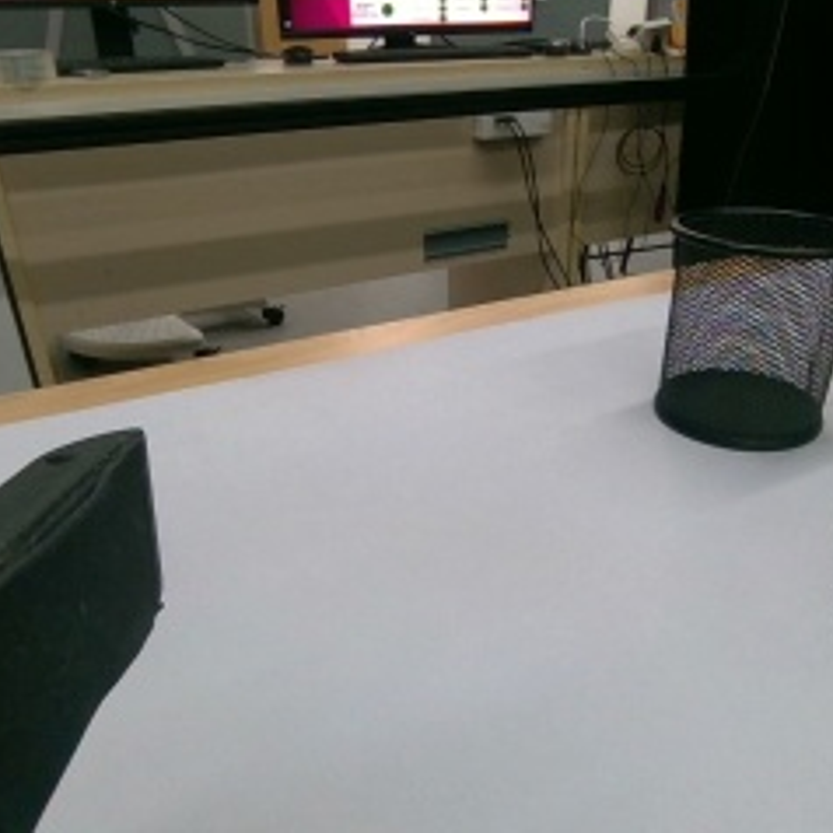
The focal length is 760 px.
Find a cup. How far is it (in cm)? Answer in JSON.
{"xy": [768, 264], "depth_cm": 32.3}
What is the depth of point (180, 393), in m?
0.44
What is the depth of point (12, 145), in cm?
97.5
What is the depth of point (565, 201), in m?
1.73
